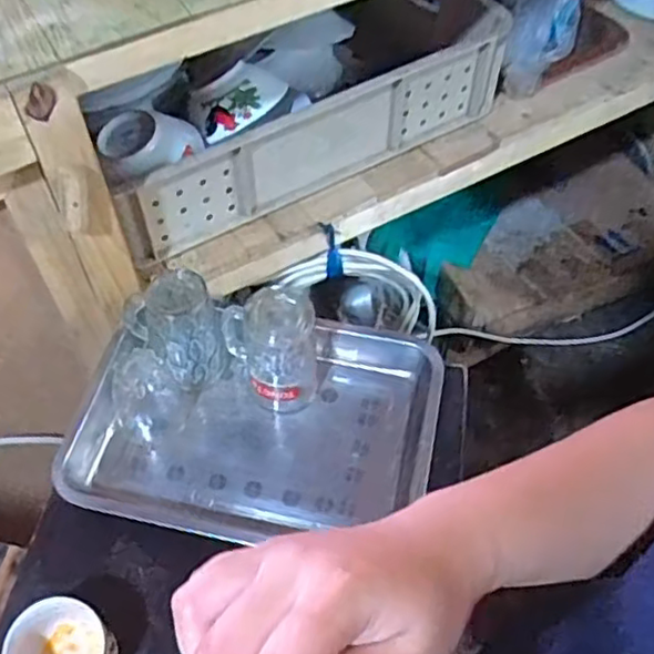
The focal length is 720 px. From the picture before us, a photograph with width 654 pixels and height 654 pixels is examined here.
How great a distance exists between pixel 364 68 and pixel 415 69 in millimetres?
269

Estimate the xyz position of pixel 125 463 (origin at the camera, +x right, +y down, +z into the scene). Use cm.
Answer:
(-20.2, 13.8, 70.8)

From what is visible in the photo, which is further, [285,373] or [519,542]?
[285,373]

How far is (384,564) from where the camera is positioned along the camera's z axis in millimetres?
263

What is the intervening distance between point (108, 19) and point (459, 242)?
1.081 m

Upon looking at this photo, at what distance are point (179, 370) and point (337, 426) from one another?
17.1cm

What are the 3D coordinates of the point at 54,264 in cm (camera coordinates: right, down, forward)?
(-29.7, -6.8, 77.1)

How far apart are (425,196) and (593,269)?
2.151 feet

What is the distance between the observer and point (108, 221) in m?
0.746

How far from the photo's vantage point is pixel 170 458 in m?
0.720

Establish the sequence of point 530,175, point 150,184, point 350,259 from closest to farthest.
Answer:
point 150,184
point 350,259
point 530,175

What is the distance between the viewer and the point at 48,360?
0.880 m

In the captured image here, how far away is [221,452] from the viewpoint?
0.720 meters

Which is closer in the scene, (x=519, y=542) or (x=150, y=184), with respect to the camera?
(x=519, y=542)

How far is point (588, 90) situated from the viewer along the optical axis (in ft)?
3.665

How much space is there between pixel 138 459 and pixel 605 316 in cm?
114.3

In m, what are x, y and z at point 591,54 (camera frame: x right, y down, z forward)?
(0.402, -0.416, 1.150)

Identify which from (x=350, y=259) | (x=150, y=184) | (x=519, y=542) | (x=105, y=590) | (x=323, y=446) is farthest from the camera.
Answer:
(x=350, y=259)

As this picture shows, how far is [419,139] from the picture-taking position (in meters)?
1.028

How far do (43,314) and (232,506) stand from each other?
33.8 centimetres

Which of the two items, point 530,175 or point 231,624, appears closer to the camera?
point 231,624

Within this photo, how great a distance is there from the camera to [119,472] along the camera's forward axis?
0.702m

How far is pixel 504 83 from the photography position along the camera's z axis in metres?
1.105
